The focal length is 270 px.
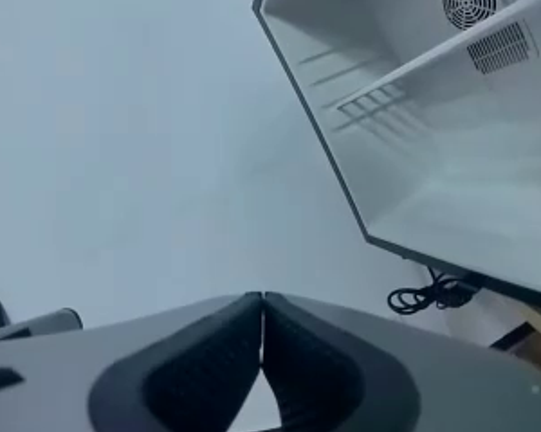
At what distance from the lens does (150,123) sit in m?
0.671

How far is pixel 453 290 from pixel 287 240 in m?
0.414

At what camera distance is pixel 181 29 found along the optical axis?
590mm

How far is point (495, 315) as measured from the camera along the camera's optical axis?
0.750 metres

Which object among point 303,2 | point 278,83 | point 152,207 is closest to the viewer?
point 303,2

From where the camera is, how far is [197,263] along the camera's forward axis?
0.780 m

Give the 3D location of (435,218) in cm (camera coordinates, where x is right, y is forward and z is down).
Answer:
(23.7, 36.1, 1.1)

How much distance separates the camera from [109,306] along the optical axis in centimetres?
86.2

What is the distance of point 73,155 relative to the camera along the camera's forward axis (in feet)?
2.338

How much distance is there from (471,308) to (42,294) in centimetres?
151.0

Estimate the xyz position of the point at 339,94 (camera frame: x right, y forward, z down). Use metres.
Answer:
(0.113, 0.395, -0.191)

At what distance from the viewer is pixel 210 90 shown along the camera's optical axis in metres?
0.636

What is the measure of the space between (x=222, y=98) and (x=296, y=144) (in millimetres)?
227

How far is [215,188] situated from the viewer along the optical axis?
2.330 feet

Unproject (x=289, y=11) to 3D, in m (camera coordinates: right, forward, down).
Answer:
(0.033, 0.353, -0.323)

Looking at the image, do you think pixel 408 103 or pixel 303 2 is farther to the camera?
pixel 408 103

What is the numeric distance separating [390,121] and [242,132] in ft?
1.223

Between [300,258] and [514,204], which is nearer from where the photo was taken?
[514,204]

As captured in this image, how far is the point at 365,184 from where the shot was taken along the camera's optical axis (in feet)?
1.411

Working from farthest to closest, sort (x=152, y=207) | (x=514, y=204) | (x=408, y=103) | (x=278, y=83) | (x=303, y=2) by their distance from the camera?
1. (x=152, y=207)
2. (x=278, y=83)
3. (x=408, y=103)
4. (x=303, y=2)
5. (x=514, y=204)

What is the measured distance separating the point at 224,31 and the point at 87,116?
48.1cm

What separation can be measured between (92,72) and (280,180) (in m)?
0.644

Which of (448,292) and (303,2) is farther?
(448,292)
